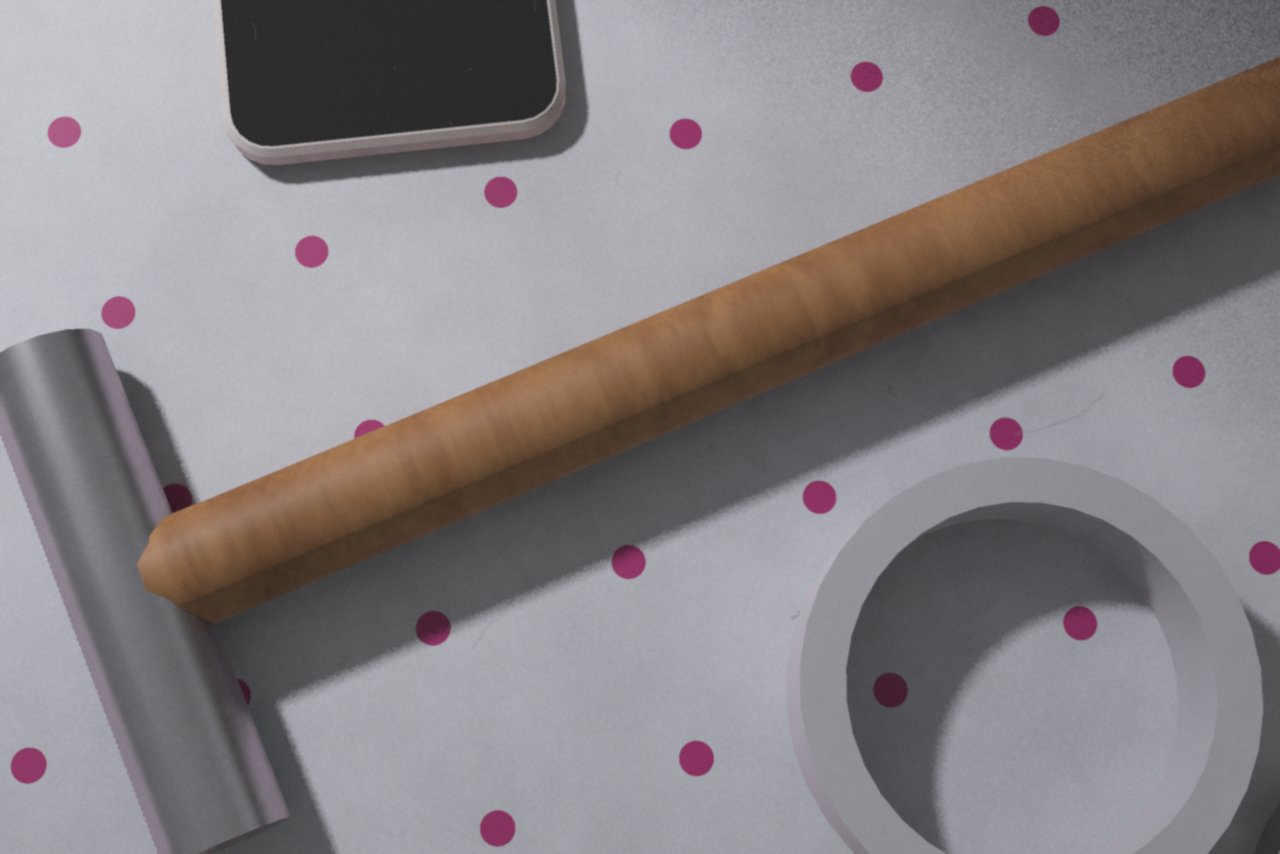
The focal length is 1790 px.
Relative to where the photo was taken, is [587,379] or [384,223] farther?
[384,223]

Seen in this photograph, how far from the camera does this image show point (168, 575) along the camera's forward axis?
359 mm

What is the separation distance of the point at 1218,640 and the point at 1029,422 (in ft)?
0.209

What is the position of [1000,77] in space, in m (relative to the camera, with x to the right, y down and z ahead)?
(0.084, -0.081, 0.415)

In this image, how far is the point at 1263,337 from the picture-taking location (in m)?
0.404

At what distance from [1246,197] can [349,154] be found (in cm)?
20.5

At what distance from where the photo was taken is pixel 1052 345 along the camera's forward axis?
402mm

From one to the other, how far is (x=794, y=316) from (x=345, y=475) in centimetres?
9.9

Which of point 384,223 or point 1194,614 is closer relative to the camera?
point 1194,614

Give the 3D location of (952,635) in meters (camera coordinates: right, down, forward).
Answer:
(0.068, 0.045, 0.388)

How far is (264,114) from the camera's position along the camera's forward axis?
39.8cm

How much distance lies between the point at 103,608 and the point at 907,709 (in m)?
0.169

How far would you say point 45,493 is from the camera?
1.190 ft

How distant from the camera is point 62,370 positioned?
36.7 cm

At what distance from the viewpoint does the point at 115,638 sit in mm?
356

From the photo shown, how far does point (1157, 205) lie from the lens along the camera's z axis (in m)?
0.388

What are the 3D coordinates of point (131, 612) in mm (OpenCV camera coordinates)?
(-101, 37, 357)

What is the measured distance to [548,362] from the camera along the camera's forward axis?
37.7 centimetres

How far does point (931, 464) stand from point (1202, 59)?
117 mm

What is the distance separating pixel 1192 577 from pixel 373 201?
0.641ft

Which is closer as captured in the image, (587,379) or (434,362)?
(587,379)
